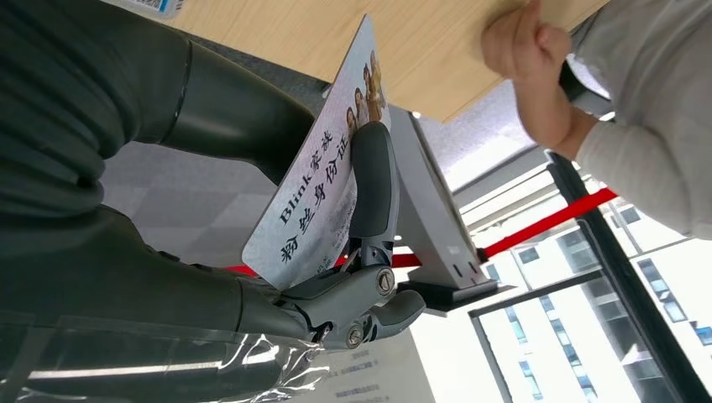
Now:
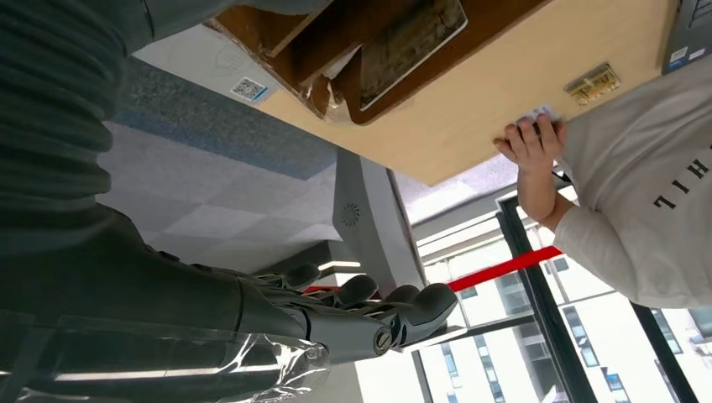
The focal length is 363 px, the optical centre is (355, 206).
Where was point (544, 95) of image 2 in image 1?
out of view
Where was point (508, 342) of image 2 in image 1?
[579, 304]
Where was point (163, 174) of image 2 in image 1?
[195, 168]
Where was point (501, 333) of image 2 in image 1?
[569, 293]
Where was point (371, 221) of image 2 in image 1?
[401, 184]
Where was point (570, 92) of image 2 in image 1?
out of view
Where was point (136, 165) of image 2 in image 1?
[168, 163]
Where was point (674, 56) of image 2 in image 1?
out of view
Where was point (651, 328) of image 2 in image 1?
out of view
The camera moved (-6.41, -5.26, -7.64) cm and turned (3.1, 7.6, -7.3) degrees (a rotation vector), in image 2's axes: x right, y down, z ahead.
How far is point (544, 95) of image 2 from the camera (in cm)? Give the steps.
In image 1: out of view, so can't triangulate
Depth ≈ 50.1 cm
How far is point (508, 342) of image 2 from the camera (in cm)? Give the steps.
In image 1: (579, 304)
Lens distortion: small
Without the rotation = (579, 304) rotated by (-3.1, -7.6, 7.3) degrees = (506, 342)
Disparity in x = 506 − 508 = -2 px, too small to triangulate
Depth ≈ 346.0 cm
